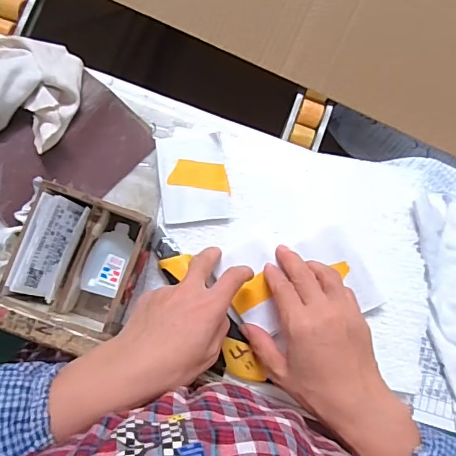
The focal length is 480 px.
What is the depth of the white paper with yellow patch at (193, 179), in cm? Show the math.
Opposite edges: (188, 135), (198, 222)
True size ≈ 8.3 cm
Size in the image = √((198 − 188)² + (222 − 135)²) = 88 px
Distance from the camera = focal length × true size / size in the image = 480 × 8.3 / 88 = 45.3 cm
